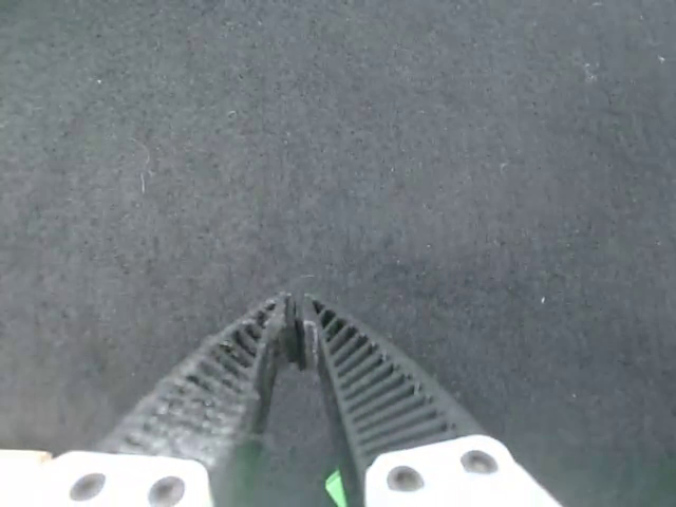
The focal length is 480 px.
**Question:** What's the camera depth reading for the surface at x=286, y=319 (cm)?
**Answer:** Approx. 11.9 cm

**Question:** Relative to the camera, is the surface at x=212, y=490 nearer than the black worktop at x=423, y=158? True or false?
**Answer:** True

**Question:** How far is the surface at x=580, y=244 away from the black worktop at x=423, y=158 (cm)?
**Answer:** Approx. 6.0 cm

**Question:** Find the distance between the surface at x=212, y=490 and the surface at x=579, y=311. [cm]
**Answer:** Approx. 13.1 cm

